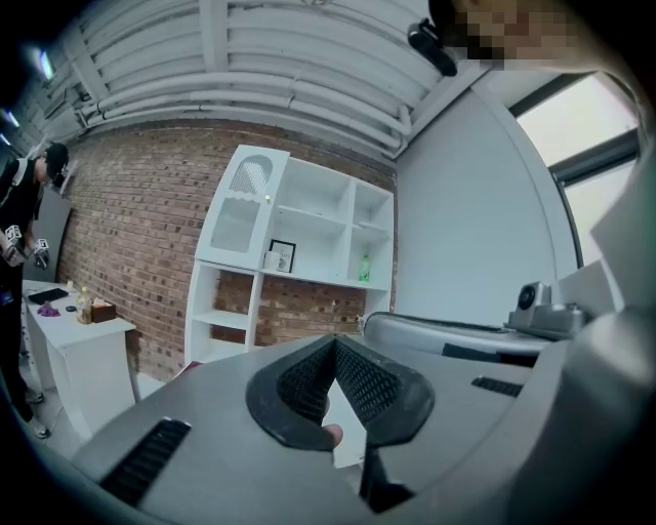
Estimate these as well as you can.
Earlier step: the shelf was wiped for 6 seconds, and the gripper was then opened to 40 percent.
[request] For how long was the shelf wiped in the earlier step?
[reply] 6 seconds
[request] Could you estimate how far the spot at (304, 167) is from the camera in inches? No need to be exact.
[reply] 32 inches
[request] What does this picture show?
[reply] A fisheye view past a black-tipped gripper shows a room with a brick wall, a white shelving cabinet and a person standing by a white desk.
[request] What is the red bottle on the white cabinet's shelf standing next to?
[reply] The bottle is green, not red.
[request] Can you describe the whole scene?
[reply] A gripper with dark textured fingers fills the foreground, with a white cabinet with open shelves against a brick wall behind it. On the left, a person in dark clothes stands by a white desk with several small items on it. The ceiling is white with exposed pipes, and there is a window on the right.
